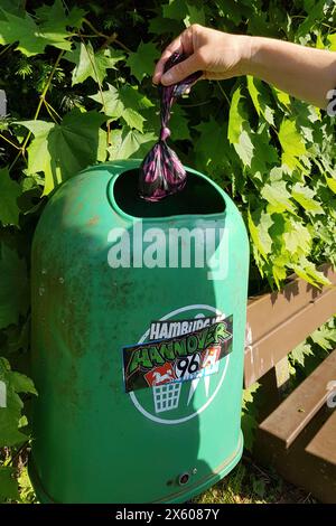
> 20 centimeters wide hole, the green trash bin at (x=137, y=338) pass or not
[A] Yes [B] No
B
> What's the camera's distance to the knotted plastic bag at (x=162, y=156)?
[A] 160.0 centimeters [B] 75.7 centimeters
A
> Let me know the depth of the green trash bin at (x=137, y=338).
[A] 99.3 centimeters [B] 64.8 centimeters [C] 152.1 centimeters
C
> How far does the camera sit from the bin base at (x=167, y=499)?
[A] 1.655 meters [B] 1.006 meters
A
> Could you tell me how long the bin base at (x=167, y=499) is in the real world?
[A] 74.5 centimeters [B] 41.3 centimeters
B
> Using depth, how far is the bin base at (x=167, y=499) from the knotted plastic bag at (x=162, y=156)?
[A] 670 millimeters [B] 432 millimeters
A
